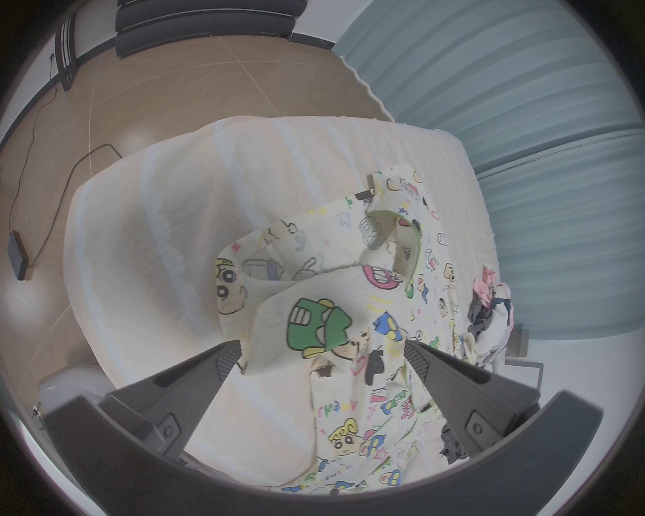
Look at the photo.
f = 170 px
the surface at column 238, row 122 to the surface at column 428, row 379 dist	277mm
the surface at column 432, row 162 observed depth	401mm
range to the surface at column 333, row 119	234mm
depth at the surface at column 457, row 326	308mm
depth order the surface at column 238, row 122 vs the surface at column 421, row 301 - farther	The surface at column 421, row 301
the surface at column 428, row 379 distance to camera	66mm
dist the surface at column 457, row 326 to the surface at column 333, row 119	473mm
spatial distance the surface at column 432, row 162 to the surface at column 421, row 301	400mm
